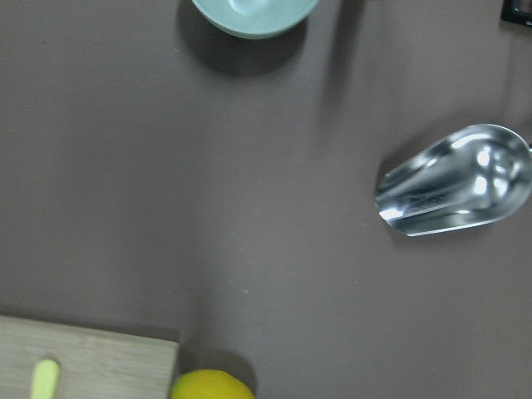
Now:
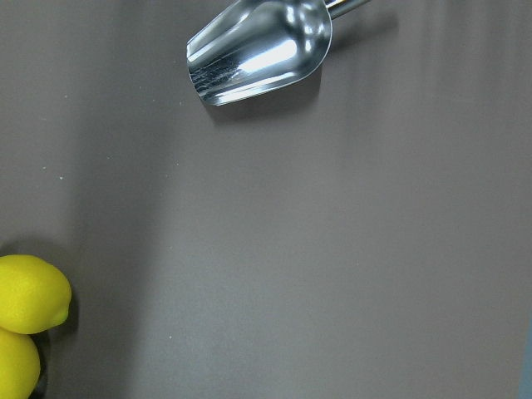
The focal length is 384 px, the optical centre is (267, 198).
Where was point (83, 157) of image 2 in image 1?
[270, 273]
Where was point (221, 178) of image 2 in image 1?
[397, 297]
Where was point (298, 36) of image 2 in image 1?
[488, 173]
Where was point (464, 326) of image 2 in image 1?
out of view
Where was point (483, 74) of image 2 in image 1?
out of view
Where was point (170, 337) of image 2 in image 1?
out of view
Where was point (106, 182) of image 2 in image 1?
[290, 297]
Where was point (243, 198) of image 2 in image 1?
[416, 317]
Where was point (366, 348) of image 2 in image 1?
out of view
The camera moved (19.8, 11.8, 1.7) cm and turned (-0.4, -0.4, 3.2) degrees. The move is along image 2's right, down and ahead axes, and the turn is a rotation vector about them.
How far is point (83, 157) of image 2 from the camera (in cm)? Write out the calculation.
Match in image 1: (270, 273)
Lens distortion: small
With the camera's turn undone = (270, 273) rotated by (0.4, 0.4, -3.2) degrees = (277, 270)
Parallax in x = 277 - 83 = 194 px
Pixels from centre = 277 - 267 = 10 px
Depth = (focal length × move right - pixels from centre × move ahead) / parallax = (384 × 19.8 - 10 × 1.7) / 194 = (7603.2 - 17) / 194 = 7586.2 / 194 = 39.1 cm
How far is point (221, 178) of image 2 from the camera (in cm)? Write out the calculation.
Match in image 1: (397, 297)
Lens distortion: small
With the camera's turn undone = (397, 297) rotated by (0.4, 0.4, -3.2) degrees = (405, 287)
Parallax in x = 405 - 221 = 184 px
Pixels from centre = 405 - 267 = 138 px
Depth = (focal length × move right - pixels from centre × move ahead) / parallax = (384 × 19.8 - 138 × 1.7) / 184 = (7603.2 - 234.6) / 184 = 7368.6 / 184 = 40.0 cm
